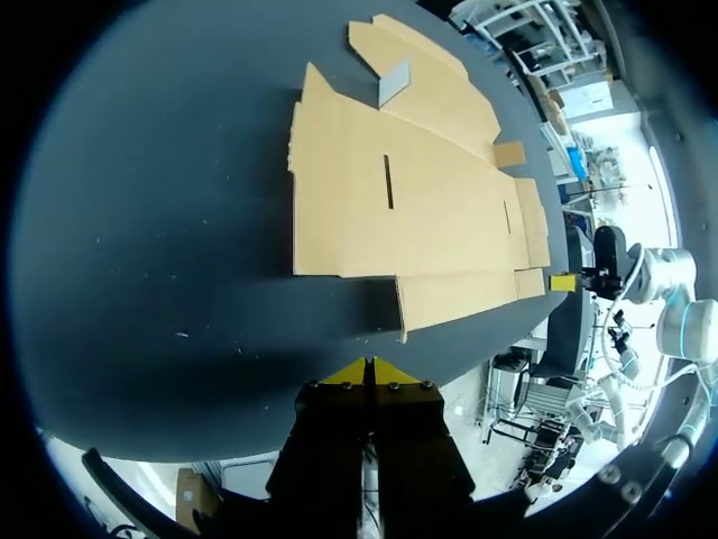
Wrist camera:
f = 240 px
the camera and the box at <415, 202> less than 90 millimetres apart? Answer: no
In terms of distance from the camera, by what margin does the spot at <331, 147> exceed the spot at <241, 381>? A rough figure will do. Answer: around 25 millimetres
Find the distance between the spot at <452, 395> and the camera. A rough figure will do. Answer: around 1358 millimetres
For the spot at <292, 235> and the spot at <355, 130>, whose distance to the camera is larger? Answer: the spot at <355, 130>
Looking at this photo, what's the depth of the spot at <366, 183>? A rough figure will do. Answer: around 153 millimetres
Please give distance of the spot at <366, 183> from the box at <415, 202>. A rough figure will do. Answer: around 46 millimetres
